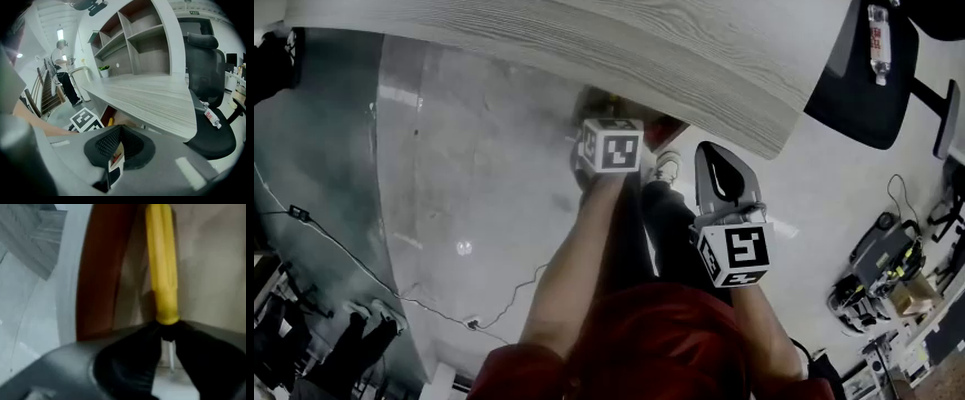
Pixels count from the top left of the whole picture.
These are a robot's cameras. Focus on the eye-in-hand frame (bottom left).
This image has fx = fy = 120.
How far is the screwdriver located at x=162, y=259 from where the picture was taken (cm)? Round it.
In camera coordinates, the screwdriver located at x=162, y=259 has a depth of 9 cm.

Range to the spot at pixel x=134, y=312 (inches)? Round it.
The spot at pixel x=134, y=312 appears at a camera distance of 5 in.

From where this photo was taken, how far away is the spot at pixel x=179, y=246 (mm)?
The camera sees the spot at pixel x=179, y=246 at a depth of 85 mm.

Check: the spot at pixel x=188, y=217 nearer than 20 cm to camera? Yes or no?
Yes

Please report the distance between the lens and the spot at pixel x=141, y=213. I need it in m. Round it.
In camera coordinates, the spot at pixel x=141, y=213 has a depth of 0.08 m.

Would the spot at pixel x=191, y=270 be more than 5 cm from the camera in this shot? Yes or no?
Yes

